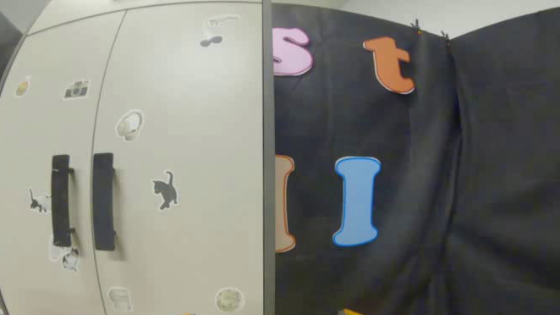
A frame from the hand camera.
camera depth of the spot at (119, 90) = 35.8cm
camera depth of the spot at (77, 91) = 34.3cm
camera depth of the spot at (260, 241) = 36.1cm
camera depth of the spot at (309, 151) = 78.3cm
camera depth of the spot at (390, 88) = 85.3cm
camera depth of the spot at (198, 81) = 38.3cm
